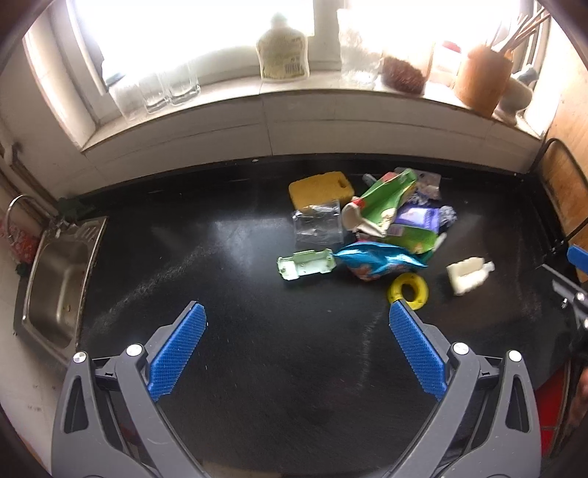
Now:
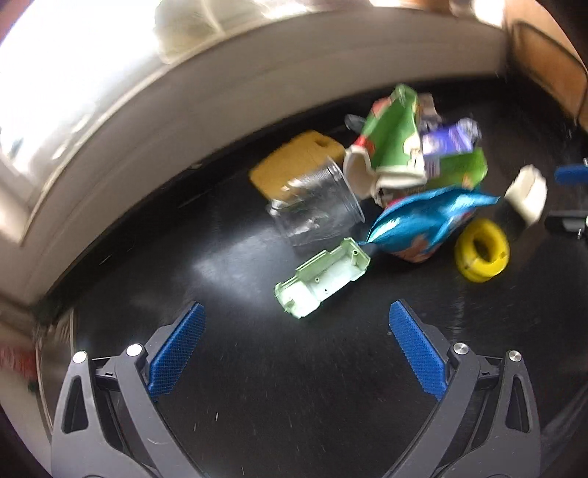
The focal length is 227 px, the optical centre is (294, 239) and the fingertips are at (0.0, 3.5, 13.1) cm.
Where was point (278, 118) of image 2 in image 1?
[323, 153]
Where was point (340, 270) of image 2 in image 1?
[317, 264]
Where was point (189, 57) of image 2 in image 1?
[281, 90]
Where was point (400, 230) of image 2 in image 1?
[356, 256]
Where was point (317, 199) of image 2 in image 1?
[320, 220]
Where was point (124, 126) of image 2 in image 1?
[215, 114]
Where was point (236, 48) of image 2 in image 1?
[315, 97]
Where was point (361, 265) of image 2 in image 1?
[329, 266]
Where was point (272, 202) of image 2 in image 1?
[296, 211]
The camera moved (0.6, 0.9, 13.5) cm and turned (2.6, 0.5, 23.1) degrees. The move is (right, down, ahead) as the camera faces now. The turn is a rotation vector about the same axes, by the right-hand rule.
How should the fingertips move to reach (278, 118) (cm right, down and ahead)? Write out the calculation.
Match in image 1: (323, 153)
Lens distortion: too large to triangulate
Depth ≈ 27.0 cm
Right of the camera ≈ -2.1 cm
Down from the camera ≈ -15.9 cm
From the fingertips = (right, down, depth) − fingertips = (-2.1, -15.9, 27.0) − (0.0, 3.5, 13.1) = (-2.1, -19.4, 13.9) cm
Is that point where the fingertips would close? no
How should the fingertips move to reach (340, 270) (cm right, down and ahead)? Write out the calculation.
Match in image 1: (317, 264)
Lens distortion: too large to triangulate
Depth ≈ 18.4 cm
Right of the camera = (x − centre x) × depth / focal length = (340 − 294) × 18.4 / 227 = 3.7 cm
Down from the camera = (y − centre y) × depth / focal length = (270 − 239) × 18.4 / 227 = 2.5 cm
From the fingertips = (right, down, depth) − fingertips = (3.7, 2.5, 18.4) − (0.0, 3.5, 13.1) = (3.7, -1.0, 5.3) cm
Is that point where the fingertips would close? no
